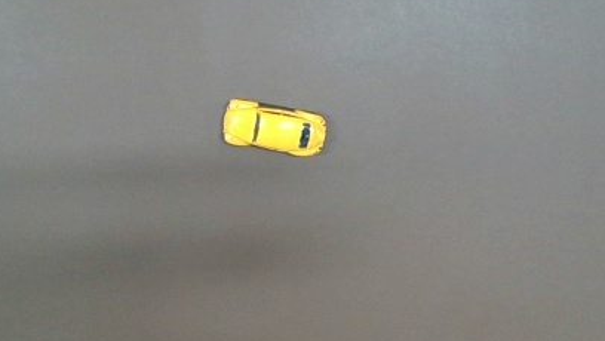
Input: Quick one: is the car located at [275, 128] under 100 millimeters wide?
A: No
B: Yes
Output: B
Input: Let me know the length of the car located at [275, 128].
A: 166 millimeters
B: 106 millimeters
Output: B
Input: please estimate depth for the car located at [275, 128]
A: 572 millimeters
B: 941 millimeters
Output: A
